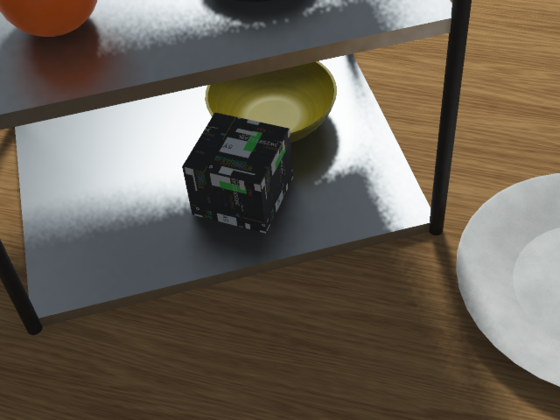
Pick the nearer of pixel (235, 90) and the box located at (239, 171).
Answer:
the box located at (239, 171)
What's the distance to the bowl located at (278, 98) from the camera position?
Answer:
92.2cm
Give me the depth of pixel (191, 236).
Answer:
81.0cm
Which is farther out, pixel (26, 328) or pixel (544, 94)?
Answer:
pixel (544, 94)
